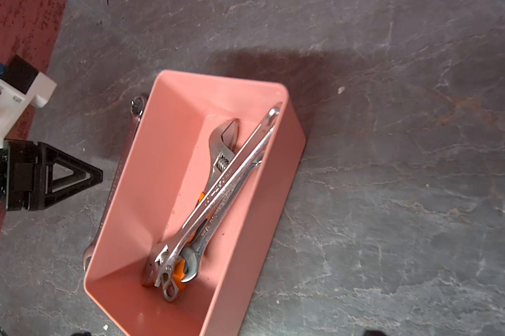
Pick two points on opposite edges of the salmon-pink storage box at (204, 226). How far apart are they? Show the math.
True size ≈ 17.1 cm
Opposite edges: (114, 194), (268, 249)
Apparent size = sqrt((268 - 114)^2 + (249 - 194)^2) = 164 px
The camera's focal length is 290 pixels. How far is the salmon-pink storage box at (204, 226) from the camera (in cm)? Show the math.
Depth = focal length * true size / apparent size = 290 * 17.1 / 164 = 30.2 cm
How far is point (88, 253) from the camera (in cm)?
44.6
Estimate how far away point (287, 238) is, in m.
0.283
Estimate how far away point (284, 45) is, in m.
0.330
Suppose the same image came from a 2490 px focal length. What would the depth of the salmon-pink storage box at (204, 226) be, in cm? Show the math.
Depth = focal length * true size / apparent size = 2490 * 17.1 / 164 = 259.6 cm
